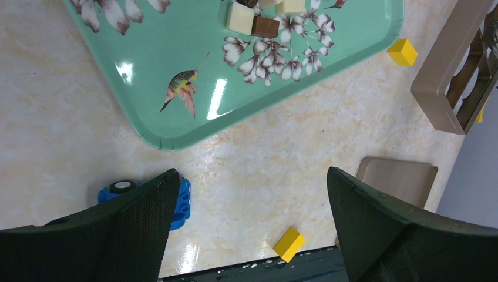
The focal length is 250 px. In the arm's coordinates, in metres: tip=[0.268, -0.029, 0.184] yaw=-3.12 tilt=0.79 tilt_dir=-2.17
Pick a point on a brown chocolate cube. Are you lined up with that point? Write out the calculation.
Brown chocolate cube: pixel (265, 26)
Going straight down, the gripper lands at: (178, 126)
Gap right in the picture ≈ 0.100 m
Gap up in the picture ≈ 0.112 m
Picture right, in the arm's axes = (cos(yaw), sin(yaw)) = (cos(-3.12), sin(-3.12)) = (-1.000, -0.022)
Picture up, in the arm's axes = (-sin(yaw), cos(yaw)) = (0.022, -1.000)
Move = gap right × picture right + gap up × picture up = 0.100 × (-1.000, -0.022) + 0.112 × (0.022, -1.000) = (-0.098, -0.114) m
New position = tip + move = (0.268, -0.029) + (-0.098, -0.114) = (0.170, -0.143) m
Distance to move = √((-0.098)² + (-0.114)²) = 0.150 m
Lined up (within 0.02 m)? 0.150 ≥ 0.02, so no
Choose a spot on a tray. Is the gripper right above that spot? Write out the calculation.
Tray: pixel (151, 39)
Going straight down, the gripper lands at: (178, 126)
Gap right in the picture ≈ -0.023 m
Gap up in the picture ≈ 0.091 m
Picture right, in the arm's axes = (cos(yaw), sin(yaw)) = (cos(-3.12), sin(-3.12)) = (-1.000, -0.022)
Picture up, in the arm's axes = (-sin(yaw), cos(yaw)) = (0.022, -1.000)
Move = gap right × picture right + gap up × picture up = -0.023 × (-1.000, -0.022) + 0.091 × (0.022, -1.000) = (0.025, -0.090) m
New position = tip + move = (0.268, -0.029) + (0.025, -0.090) = (0.293, -0.119) m
Distance to move = √(0.025² + (-0.090)²) = 0.093 m
Lined up (within 0.02 m)? 0.093 ≥ 0.02, so no
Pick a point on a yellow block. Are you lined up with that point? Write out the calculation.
Yellow block: pixel (293, 240)
Going straight down, the gripper lands at: (178, 126)
Gap right in the picture ≈ 0.175 m
Gap up in the picture ≈ -0.210 m
Picture right, in the arm's axes = (cos(yaw), sin(yaw)) = (cos(-3.12), sin(-3.12)) = (-1.000, -0.022)
Picture up, in the arm's axes = (-sin(yaw), cos(yaw)) = (0.022, -1.000)
Move = gap right × picture right + gap up × picture up = 0.175 × (-1.000, -0.022) + (-0.210) × (0.022, -1.000) = (-0.180, 0.206) m
New position = tip + move = (0.268, -0.029) + (-0.180, 0.206) = (0.088, 0.177) m
Distance to move = √((-0.180)² + 0.206²) = 0.274 m
Lined up (within 0.02 m)? 0.274 ≥ 0.02, so no
